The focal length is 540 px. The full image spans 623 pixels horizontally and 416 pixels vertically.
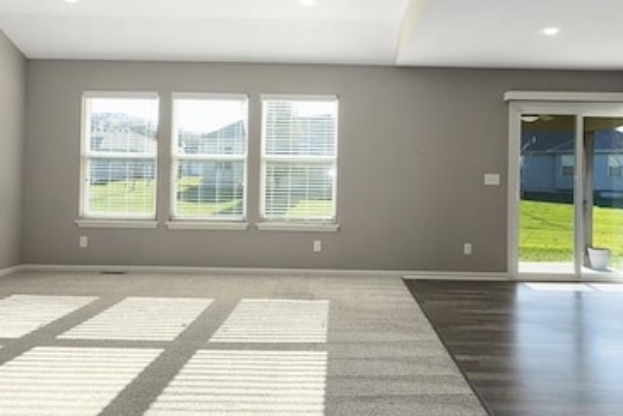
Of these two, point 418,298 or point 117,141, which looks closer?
point 418,298

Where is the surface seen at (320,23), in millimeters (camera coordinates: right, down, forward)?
(103, -1872, 5350)

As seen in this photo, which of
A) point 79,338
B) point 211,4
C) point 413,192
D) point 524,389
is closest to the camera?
point 524,389

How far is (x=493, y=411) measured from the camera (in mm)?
2662

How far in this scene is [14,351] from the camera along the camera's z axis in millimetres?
3612

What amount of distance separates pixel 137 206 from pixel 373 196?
2.80m

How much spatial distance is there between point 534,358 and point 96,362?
2.73m

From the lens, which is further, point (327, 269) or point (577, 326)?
point (327, 269)

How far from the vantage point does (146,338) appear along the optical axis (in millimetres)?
3923

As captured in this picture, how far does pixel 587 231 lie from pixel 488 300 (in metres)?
1.91

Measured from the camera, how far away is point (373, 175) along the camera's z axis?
20.6 ft

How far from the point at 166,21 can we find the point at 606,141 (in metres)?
5.09

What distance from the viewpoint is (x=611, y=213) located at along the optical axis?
6104mm

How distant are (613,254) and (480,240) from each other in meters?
1.57

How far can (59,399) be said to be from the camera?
2.85 meters

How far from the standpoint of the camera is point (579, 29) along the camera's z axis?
4.45m

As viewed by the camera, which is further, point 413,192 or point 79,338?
point 413,192

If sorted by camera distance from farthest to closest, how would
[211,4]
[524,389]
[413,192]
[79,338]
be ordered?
[413,192]
[211,4]
[79,338]
[524,389]

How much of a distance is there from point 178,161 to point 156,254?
112 centimetres

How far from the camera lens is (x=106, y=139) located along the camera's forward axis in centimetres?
656

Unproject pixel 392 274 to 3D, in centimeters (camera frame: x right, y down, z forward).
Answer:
(96, 77, 632)

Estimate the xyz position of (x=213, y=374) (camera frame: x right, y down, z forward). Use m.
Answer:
(-0.56, 0.95, 3.22)

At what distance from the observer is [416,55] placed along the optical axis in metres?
5.59
